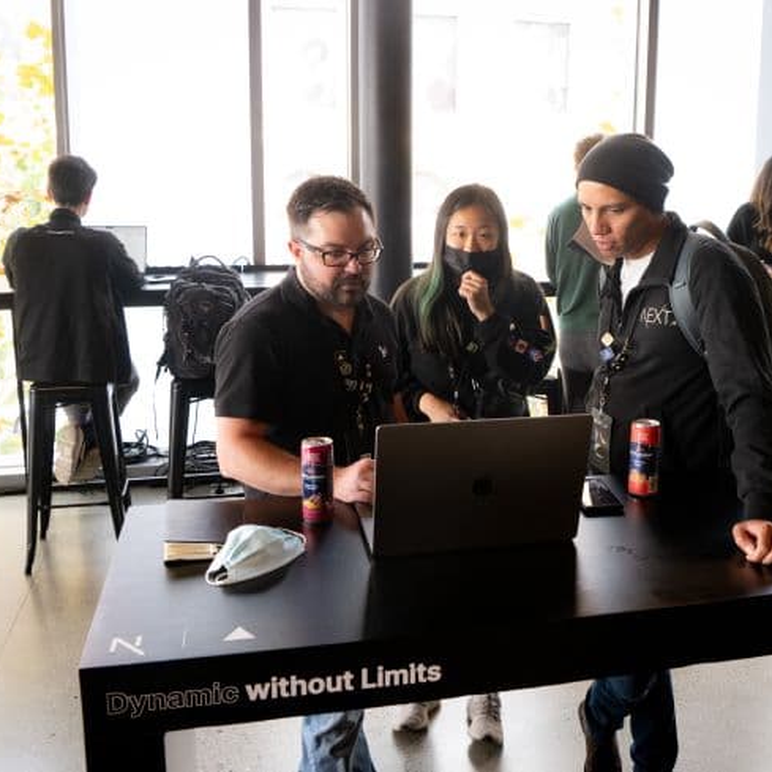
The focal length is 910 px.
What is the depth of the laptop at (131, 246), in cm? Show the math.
Opposite edges: (93, 225), (144, 271)
Real size across the line of sight ~ 32.6 cm
Apparent size = sqrt((144 - 93)**2 + (271 - 225)**2) = 69 px
Distance = focal length * real size / apparent size = 910 * 32.6 / 69 = 429.9 cm
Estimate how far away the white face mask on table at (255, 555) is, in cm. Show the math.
Opposite edges: (206, 570), (306, 545)
Real size across the line of sight ~ 17.9 cm
Apparent size = sqrt((306 - 206)**2 + (570 - 545)**2) = 103 px
Distance = focal length * real size / apparent size = 910 * 17.9 / 103 = 158.1 cm
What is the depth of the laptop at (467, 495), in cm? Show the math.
Opposite edges: (374, 489), (585, 477)
Real size across the line of sight ~ 35.5 cm
Apparent size = sqrt((585 - 374)**2 + (489 - 477)**2) = 211 px
Distance = focal length * real size / apparent size = 910 * 35.5 / 211 = 153.1 cm
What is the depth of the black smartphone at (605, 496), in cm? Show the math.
Opposite edges: (580, 506), (624, 507)
Real size across the line of sight ~ 9.1 cm
Apparent size = sqrt((624 - 580)**2 + (507 - 506)**2) = 44 px
Distance = focal length * real size / apparent size = 910 * 9.1 / 44 = 188.2 cm
